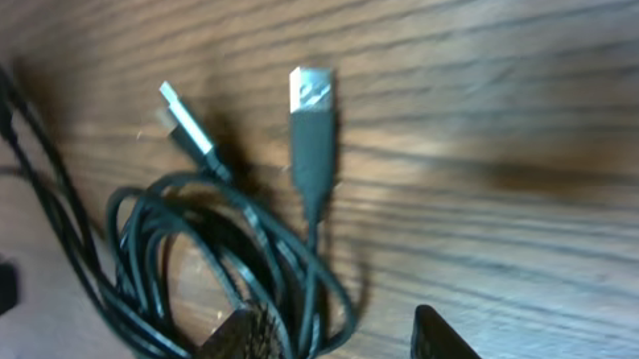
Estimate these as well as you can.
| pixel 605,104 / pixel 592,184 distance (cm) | 2.0 |
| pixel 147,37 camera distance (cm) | 17.7 |
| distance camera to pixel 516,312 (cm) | 12.4 |
